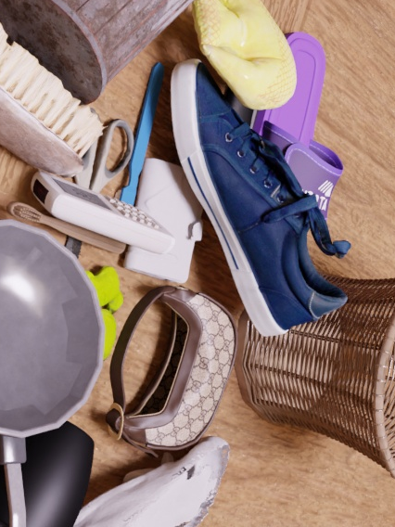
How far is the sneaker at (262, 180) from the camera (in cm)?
83.0
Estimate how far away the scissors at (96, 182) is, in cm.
78.9
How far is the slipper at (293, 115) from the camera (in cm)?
93.0
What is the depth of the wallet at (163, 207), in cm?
84.9
